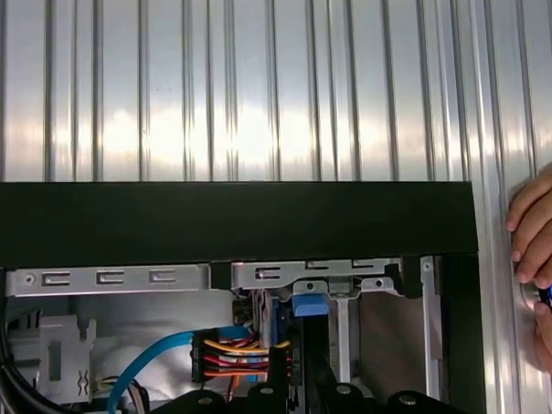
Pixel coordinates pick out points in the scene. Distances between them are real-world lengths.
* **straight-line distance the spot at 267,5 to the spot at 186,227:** 286 millimeters.
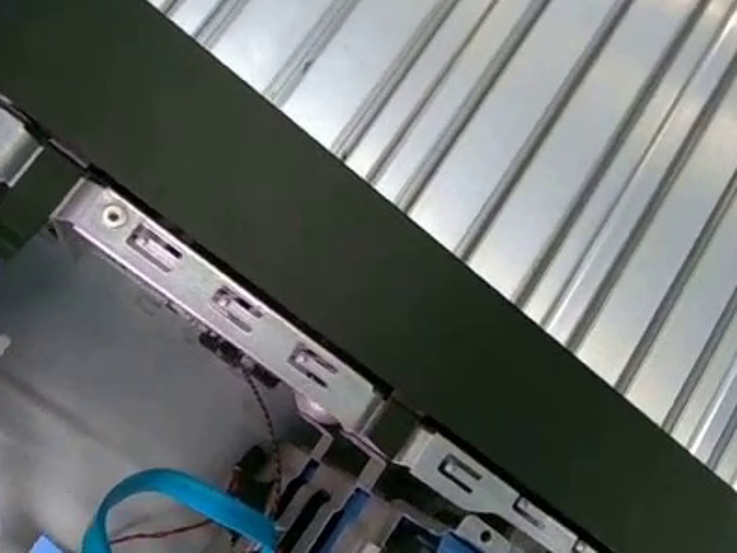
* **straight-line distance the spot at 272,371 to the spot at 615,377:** 284 millimeters.
